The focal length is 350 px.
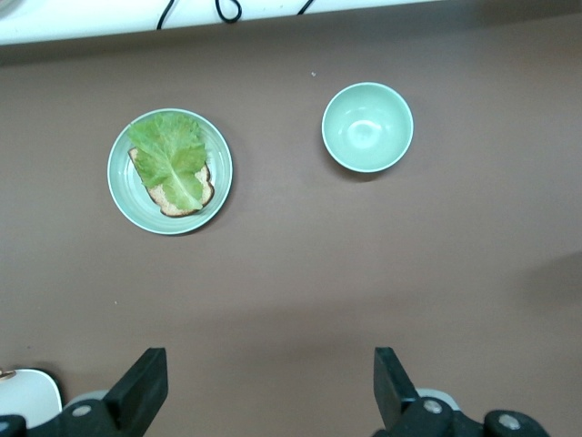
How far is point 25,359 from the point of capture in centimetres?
57.8

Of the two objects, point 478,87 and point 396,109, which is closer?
point 396,109

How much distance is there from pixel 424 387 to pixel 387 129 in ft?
1.355

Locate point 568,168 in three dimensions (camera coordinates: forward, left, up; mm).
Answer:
(564, -444, 86)

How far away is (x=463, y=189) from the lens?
567 millimetres

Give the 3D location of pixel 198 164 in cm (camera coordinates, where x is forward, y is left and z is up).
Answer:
(55.6, 15.0, 9.2)

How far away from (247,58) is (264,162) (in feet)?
0.577

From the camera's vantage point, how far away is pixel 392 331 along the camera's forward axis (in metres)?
0.563

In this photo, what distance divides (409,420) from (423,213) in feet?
1.661

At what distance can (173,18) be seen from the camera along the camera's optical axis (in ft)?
1.907

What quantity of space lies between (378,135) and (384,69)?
0.115 meters

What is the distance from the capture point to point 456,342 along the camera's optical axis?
56.1cm

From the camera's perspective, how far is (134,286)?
576 millimetres

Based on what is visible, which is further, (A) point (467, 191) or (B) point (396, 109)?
(A) point (467, 191)

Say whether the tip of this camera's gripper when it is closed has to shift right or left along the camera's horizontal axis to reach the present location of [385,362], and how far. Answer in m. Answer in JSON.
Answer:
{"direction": "right", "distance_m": 0.045}

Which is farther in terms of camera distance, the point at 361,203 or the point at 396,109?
the point at 361,203

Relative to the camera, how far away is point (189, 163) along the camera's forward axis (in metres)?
0.551

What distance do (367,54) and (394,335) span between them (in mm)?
460

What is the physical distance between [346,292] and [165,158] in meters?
0.352

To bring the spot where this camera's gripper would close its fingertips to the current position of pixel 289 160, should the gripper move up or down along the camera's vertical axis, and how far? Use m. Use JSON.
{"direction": "up", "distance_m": 0.163}

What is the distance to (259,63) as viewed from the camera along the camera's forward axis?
1.907 feet

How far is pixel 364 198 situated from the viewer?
57.1cm

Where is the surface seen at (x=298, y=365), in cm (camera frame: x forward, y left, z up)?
(56.5, -0.8, -23.0)

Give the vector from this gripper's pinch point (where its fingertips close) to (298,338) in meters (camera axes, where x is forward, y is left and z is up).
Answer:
(0.402, -0.018, -0.124)

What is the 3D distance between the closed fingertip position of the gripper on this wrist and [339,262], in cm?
41.3
